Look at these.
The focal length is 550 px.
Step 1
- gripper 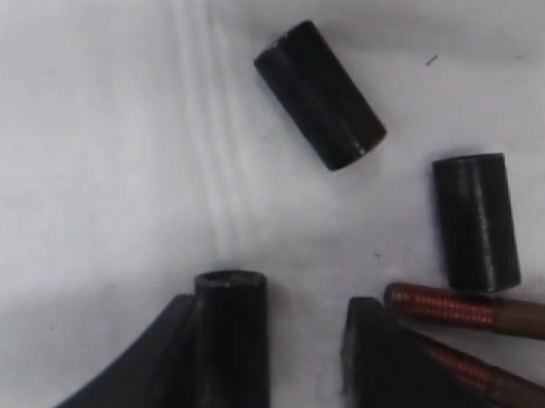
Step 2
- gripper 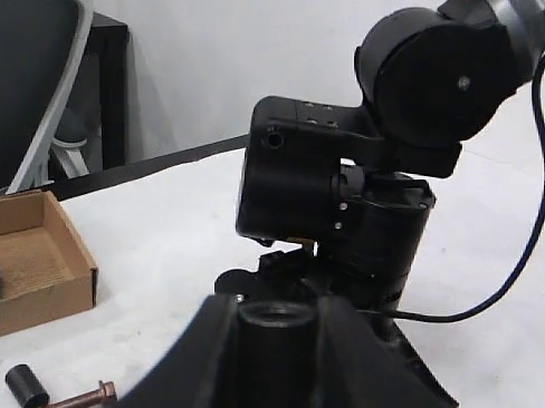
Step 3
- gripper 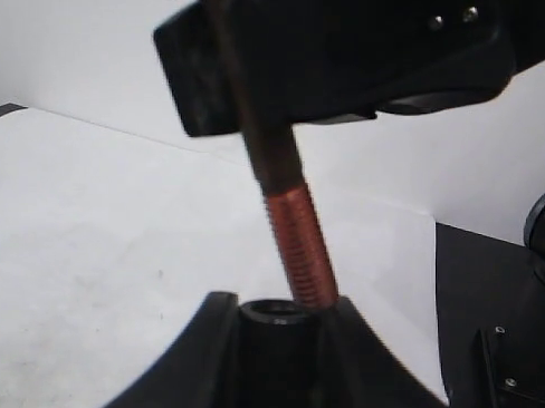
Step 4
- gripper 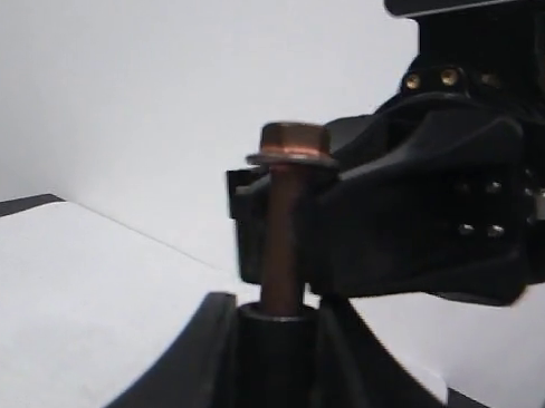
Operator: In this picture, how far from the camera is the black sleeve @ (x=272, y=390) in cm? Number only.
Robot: 10.6
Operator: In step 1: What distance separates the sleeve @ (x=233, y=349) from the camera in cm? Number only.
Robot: 12.8
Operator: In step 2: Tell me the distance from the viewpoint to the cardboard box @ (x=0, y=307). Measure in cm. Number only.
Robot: 42.1
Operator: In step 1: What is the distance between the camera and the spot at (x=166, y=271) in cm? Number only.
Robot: 14.2
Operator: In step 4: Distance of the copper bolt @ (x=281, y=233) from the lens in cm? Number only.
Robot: 11.2
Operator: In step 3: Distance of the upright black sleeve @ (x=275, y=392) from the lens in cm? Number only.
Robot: 10.5
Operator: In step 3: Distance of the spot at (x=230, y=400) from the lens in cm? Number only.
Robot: 11.0
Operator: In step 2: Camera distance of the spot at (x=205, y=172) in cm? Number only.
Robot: 73.7
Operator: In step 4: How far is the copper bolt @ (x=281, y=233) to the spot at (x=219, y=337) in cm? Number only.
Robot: 2.6
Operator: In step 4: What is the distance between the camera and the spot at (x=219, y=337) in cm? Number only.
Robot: 9.5
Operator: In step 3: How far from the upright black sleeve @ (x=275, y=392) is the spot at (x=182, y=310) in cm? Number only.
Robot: 36.2
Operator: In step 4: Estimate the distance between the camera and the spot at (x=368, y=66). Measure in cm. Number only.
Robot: 63.9
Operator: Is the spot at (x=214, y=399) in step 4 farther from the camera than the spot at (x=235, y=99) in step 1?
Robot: No.
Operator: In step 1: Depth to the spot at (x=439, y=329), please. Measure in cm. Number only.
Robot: 15.3
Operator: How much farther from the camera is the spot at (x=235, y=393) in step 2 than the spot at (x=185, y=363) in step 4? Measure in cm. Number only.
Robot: 2.1
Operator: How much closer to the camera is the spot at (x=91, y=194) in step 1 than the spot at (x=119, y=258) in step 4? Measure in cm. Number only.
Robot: 59.8
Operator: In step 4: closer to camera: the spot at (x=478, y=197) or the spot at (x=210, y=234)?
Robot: spot at (x=478, y=197)
